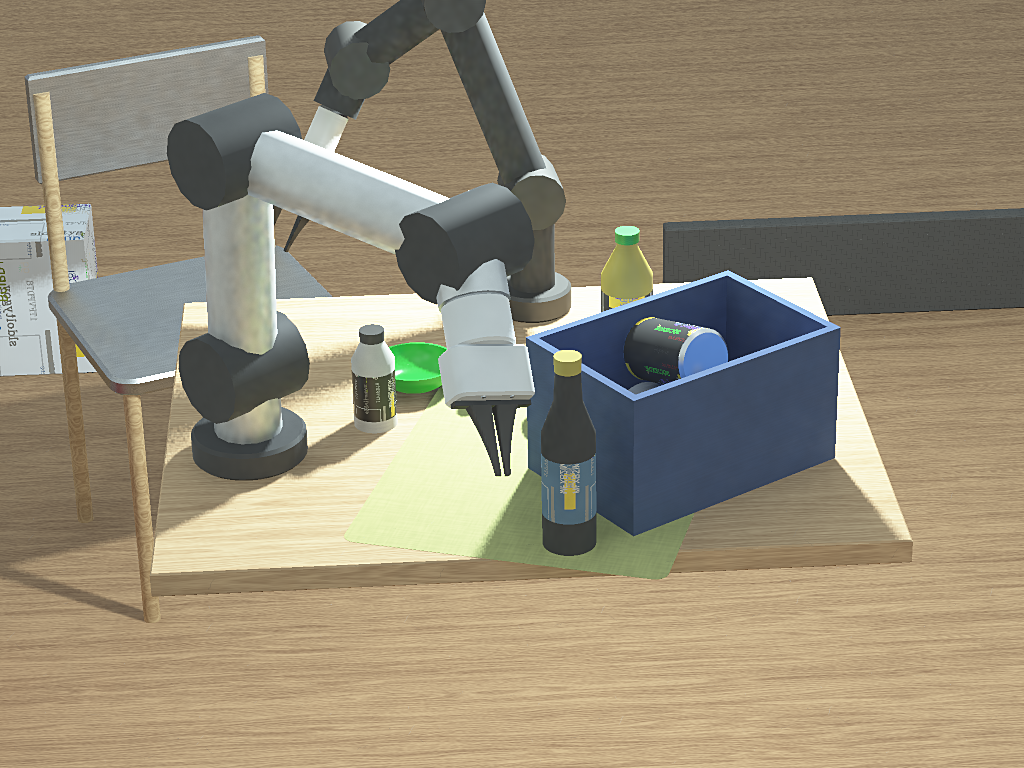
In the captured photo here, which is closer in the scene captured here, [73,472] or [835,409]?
[835,409]

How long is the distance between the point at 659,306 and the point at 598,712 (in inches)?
49.47

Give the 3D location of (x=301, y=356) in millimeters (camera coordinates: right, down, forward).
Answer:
(-245, -32, 3082)

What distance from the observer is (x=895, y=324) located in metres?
5.46

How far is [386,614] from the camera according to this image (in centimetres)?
448.6

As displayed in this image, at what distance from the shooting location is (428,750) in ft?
13.54

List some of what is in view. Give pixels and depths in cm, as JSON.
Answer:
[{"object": "bottle", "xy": [373, 382], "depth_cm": 315.4}]

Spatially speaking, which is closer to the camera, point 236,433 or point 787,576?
point 236,433

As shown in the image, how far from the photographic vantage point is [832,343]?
3.03 meters

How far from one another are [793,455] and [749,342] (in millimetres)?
172

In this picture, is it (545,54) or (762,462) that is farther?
(545,54)

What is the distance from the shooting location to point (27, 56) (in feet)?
22.98

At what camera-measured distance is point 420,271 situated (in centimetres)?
286.6

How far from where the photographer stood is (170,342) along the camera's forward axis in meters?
4.39

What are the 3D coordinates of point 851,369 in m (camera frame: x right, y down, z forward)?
(0.676, -0.029, 5.277)

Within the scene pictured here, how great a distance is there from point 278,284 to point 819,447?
1.70m

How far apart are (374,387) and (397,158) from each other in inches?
126.29

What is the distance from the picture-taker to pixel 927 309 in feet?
18.05
